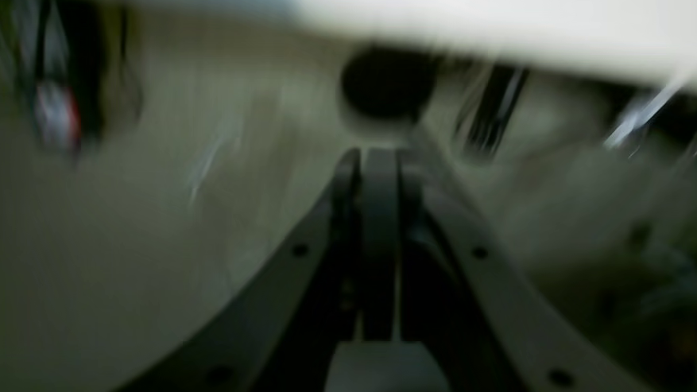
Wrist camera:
**What distance separates the surface at (527, 8) from the camera?
A: 19.7 centimeters
B: 27.8 centimeters**
A

**For the log: distance between the surface at (584, 19) and the surface at (277, 344)?
A: 10.8 centimeters
B: 21.7 centimeters**
B

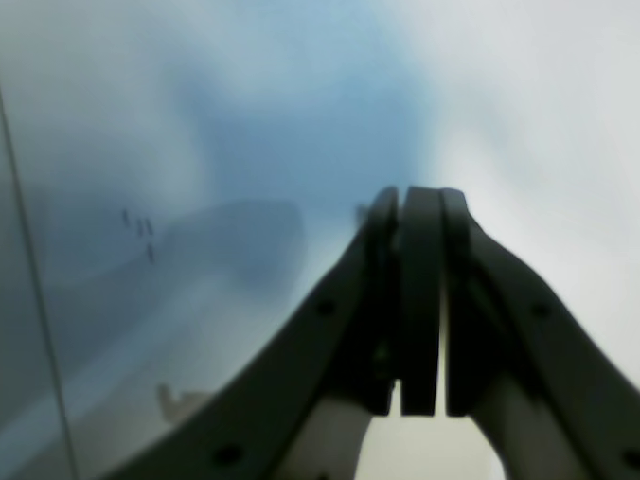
**What distance separates the surface at (21, 288) from the camera?
A: 19.1 centimeters
B: 37.7 centimeters**
A

**For the log: distance between the surface at (413, 478) and the surface at (366, 169)?
A: 33.3 centimeters
B: 12.3 centimeters
C: 20.2 centimeters
D: 54.8 centimeters**
B

